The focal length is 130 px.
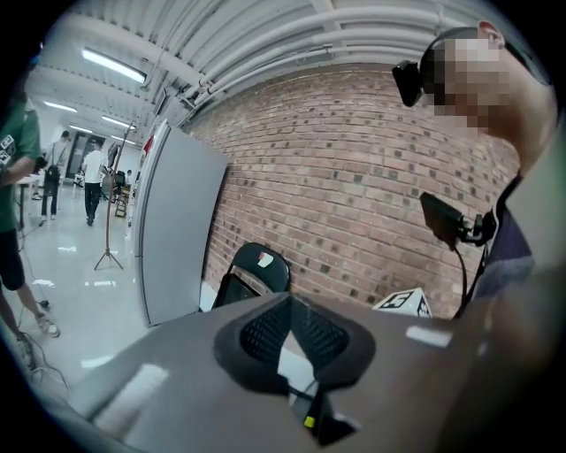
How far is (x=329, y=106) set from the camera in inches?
26.55

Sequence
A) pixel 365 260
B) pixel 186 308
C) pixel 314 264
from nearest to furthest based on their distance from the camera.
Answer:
pixel 365 260 → pixel 314 264 → pixel 186 308

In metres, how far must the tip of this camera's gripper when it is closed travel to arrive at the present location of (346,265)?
0.564

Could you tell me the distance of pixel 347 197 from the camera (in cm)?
61.1

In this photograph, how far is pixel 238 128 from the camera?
1.073 meters

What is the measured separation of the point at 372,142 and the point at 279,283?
0.878 m

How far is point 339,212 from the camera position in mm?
623

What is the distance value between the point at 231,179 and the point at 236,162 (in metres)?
0.150

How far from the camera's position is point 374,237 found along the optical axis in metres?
0.541

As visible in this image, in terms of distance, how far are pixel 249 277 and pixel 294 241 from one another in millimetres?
406

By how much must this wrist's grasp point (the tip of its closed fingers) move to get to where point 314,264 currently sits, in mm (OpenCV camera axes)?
(129, 146, 549)

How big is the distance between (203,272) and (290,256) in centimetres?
95.1

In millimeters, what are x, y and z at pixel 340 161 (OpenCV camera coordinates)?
(278, -335, 633)

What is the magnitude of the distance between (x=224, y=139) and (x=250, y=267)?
1285 mm

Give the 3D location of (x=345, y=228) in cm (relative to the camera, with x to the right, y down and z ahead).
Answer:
(27.3, 1.4, 60.4)

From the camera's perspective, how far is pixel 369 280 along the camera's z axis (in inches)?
20.95

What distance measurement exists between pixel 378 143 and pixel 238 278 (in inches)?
42.42

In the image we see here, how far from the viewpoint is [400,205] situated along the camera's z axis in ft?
1.624

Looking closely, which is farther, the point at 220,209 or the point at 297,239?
the point at 220,209

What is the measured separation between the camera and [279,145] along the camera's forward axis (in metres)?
0.822

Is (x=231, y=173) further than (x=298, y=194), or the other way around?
(x=231, y=173)

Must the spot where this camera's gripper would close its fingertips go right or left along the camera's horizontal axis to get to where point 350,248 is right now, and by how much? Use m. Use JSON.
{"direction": "right", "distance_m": 0.286}

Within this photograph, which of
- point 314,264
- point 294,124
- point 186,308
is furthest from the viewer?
point 186,308

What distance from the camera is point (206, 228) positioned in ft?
3.263

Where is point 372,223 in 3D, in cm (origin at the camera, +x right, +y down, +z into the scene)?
(38.6, -1.1, 54.8)

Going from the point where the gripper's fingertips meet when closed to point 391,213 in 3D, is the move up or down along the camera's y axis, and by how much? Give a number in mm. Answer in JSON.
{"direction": "up", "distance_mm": 108}

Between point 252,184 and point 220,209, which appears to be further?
point 220,209
